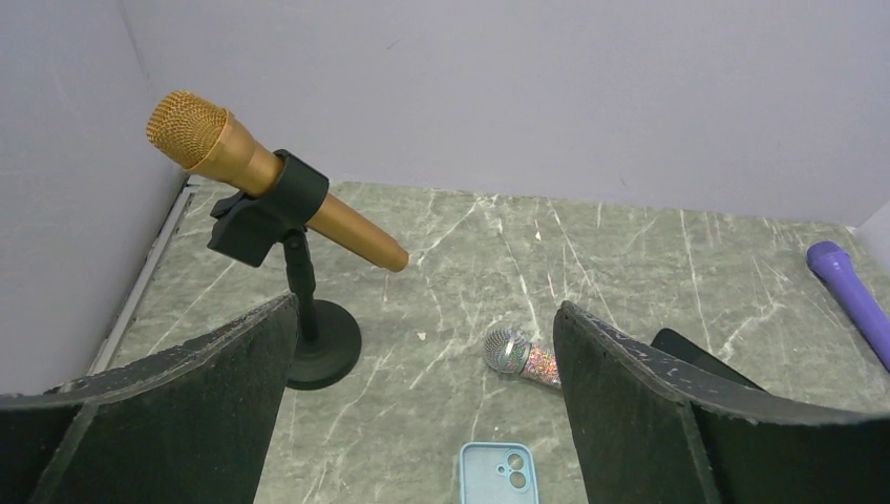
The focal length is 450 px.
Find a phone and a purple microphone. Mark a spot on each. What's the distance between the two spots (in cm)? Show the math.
Phone: at (499, 482), depth ~ 44.4 cm
Purple microphone: at (829, 263), depth ~ 69.2 cm
Difference across the image ~ 58.2 cm
Depth difference = 69.2 - 44.4 = 24.8 cm
Straight-line distance = sqrt(difference across the image**2 + depth difference**2) = sqrt(58.2**2 + 24.8**2) = 63.3 cm
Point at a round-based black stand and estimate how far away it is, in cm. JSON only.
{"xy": [260, 223], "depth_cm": 34.2}
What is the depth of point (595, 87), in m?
0.611
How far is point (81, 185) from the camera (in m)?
0.469
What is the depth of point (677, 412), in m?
0.070
